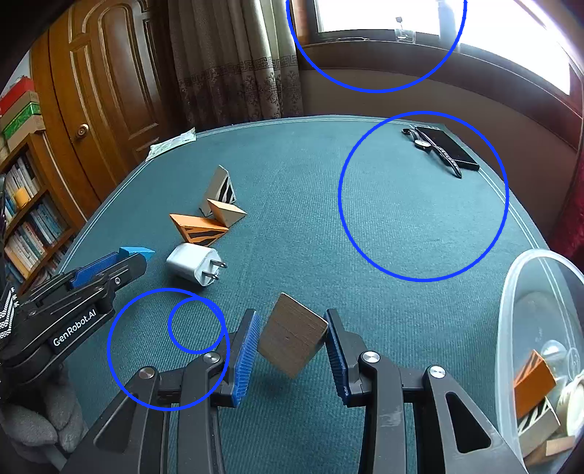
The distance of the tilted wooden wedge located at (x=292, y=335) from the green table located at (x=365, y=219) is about 6 inches.
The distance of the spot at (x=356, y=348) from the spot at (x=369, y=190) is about 8 inches.
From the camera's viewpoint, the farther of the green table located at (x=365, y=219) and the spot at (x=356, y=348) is the green table located at (x=365, y=219).
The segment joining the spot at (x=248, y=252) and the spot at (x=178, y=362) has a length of 4 inches.
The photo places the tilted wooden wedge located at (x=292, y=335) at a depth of 4 inches.
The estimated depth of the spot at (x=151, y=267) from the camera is 8 inches.
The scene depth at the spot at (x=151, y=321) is 6 inches.
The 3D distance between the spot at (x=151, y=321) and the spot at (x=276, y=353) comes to 5 inches.
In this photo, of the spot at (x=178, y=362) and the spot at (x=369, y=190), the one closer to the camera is the spot at (x=178, y=362).
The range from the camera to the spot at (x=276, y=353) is 4 inches.
